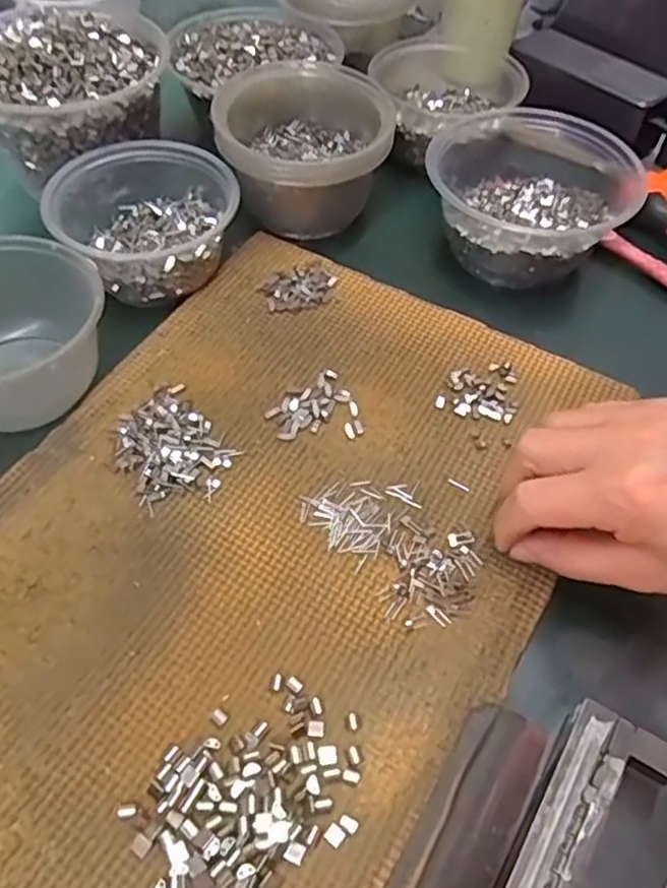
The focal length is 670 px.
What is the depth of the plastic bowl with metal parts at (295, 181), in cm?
46.3
